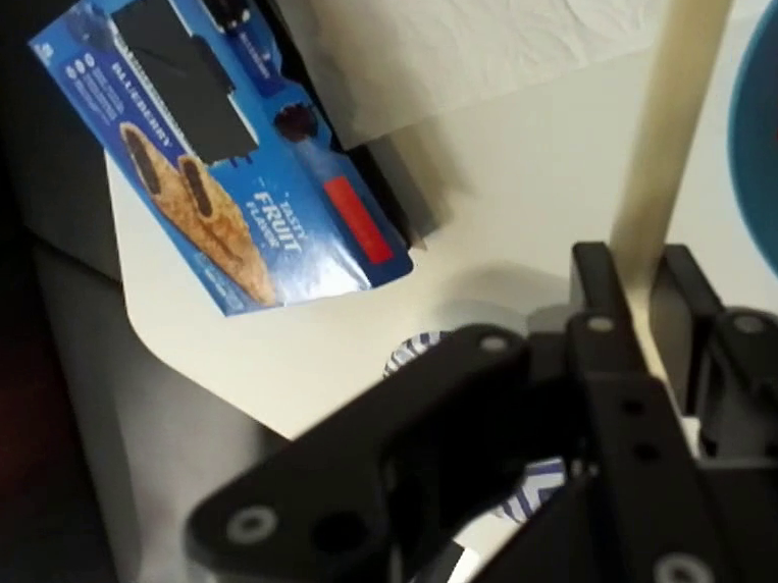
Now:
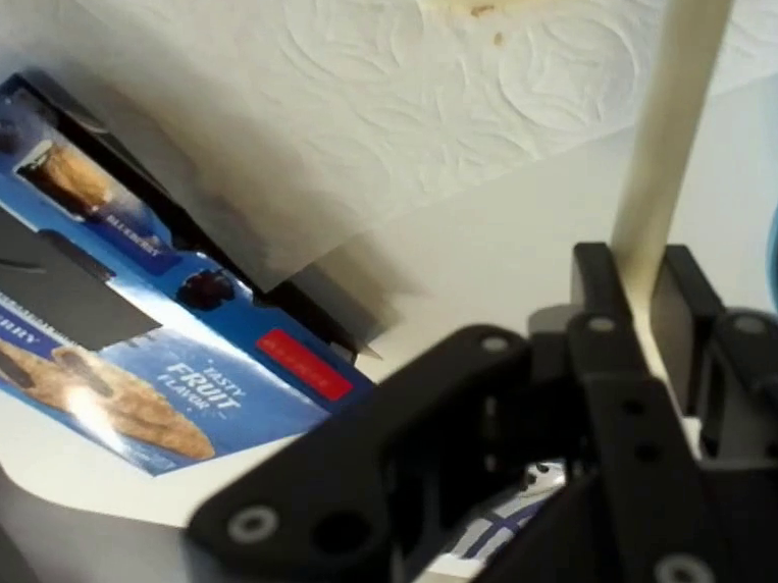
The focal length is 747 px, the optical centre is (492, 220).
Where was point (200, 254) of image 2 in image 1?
[300, 86]
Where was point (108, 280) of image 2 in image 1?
[229, 93]
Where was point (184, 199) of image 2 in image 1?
[303, 49]
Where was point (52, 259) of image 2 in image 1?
[195, 64]
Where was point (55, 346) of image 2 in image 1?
[181, 153]
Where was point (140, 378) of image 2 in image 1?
[233, 201]
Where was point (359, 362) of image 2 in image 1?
[411, 251]
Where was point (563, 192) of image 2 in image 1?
[602, 104]
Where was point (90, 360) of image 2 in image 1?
[202, 173]
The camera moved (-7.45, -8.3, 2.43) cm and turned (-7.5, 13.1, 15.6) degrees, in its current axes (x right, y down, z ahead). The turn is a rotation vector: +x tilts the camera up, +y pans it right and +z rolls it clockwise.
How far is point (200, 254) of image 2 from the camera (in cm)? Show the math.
Match in image 1: (300, 86)
Lens distortion: small
Corrected for the turn = (300, 86) rotated by (7.5, -13.1, -15.6) degrees = (47, 54)
Parallax in y = 54 − 254 = -200 px
Pixels from centre = 54 − 220 = -166 px
Depth = (focal length × move down − pixels from centre × move ahead) / parallax = (747 × (-8.3) − (-166) × 2.43) / (-200) = (-6200.1 − (-403.38)) / (-200) = -5796.72 / (-200) = 29.0 cm
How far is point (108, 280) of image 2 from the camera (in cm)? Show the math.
Match in image 1: (229, 93)
Lens distortion: small
Corrected for the turn = (229, 93) rotated by (7.5, -13.1, -15.6) degrees = (-37, 82)
Parallax in y = 82 − 280 = -198 px
Pixels from centre = 82 − 220 = -138 px
Depth = (focal length × move down − pixels from centre × move ahead) / parallax = (747 × (-8.3) − (-138) × 2.43) / (-198) = (-6200.1 − (-335.34)) / (-198) = -5864.76 / (-198) = 29.6 cm
